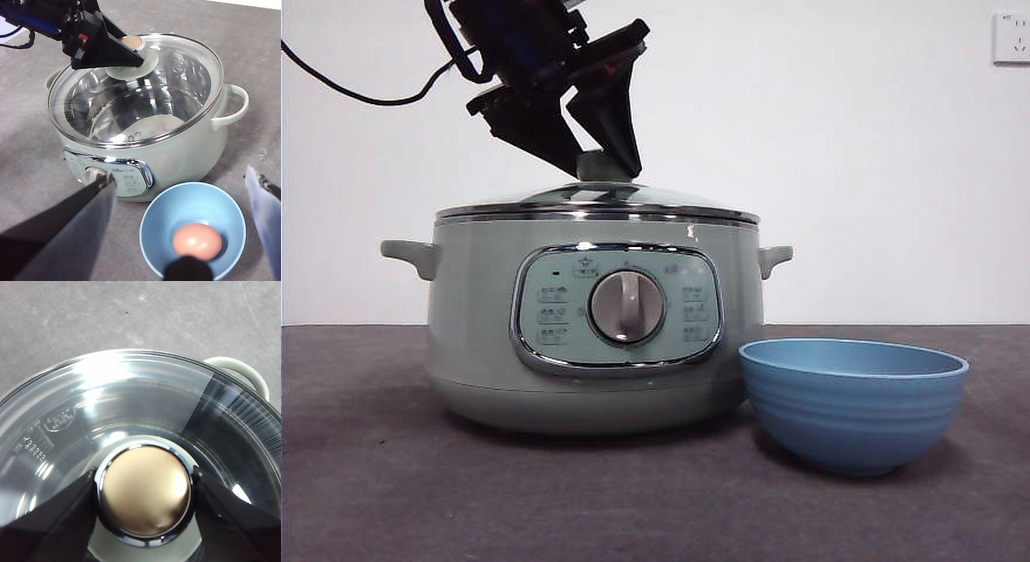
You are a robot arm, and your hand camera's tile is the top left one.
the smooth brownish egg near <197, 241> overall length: 58 mm.
